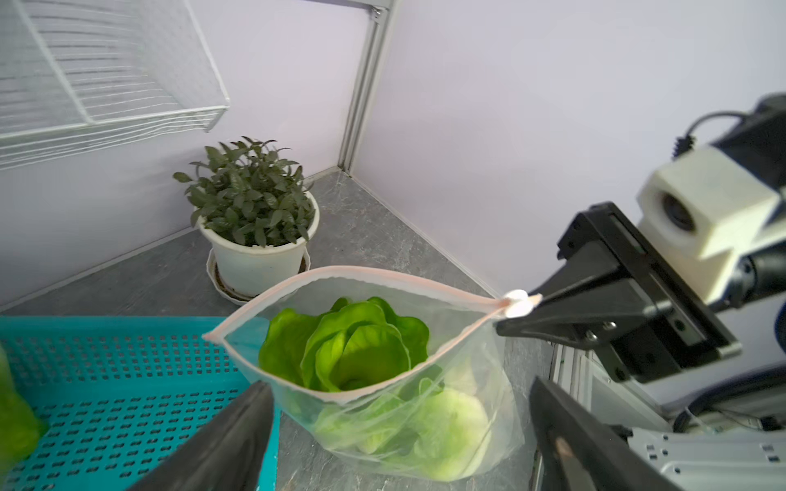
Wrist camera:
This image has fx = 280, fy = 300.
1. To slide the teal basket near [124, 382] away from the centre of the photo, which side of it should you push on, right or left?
right
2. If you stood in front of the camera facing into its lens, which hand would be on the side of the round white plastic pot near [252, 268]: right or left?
right
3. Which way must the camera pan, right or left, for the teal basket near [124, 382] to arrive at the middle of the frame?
left
